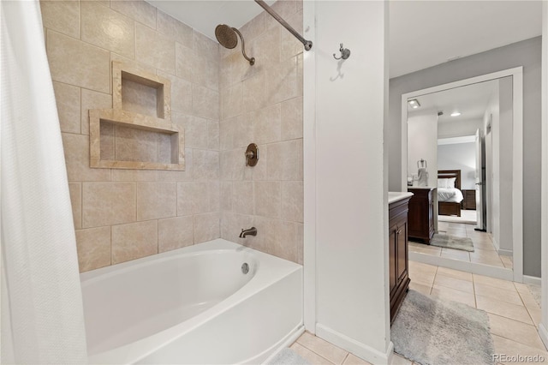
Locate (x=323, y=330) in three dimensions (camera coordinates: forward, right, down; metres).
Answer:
(1.35, 0.31, 0.94)

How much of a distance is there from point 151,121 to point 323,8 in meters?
1.39

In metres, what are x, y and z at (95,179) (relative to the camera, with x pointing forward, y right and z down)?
(1.38, -1.15, -0.02)

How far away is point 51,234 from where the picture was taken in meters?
0.55

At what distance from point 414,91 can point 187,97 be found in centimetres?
269

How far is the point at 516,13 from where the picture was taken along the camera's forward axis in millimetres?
1772

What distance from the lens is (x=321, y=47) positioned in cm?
135

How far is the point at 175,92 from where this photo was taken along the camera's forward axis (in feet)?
5.72

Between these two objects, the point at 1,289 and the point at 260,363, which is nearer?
the point at 1,289

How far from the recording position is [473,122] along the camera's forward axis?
2.30 metres

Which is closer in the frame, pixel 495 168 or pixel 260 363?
pixel 260 363

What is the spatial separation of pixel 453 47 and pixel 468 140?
99cm

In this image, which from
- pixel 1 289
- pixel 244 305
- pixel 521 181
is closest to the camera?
pixel 1 289

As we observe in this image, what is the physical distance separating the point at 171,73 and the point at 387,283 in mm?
2103

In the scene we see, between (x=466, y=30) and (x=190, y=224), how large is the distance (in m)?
3.08

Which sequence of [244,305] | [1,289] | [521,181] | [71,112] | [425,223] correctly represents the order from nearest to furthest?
1. [1,289]
2. [244,305]
3. [71,112]
4. [521,181]
5. [425,223]

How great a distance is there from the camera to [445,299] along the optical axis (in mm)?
1760

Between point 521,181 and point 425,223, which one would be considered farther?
point 425,223

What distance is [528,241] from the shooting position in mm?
2043

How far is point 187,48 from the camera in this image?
1.83 m

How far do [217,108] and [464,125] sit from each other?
8.75 feet

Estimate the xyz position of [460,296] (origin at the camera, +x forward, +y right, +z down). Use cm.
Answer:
(182, 158, 96)

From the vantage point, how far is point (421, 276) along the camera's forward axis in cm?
220
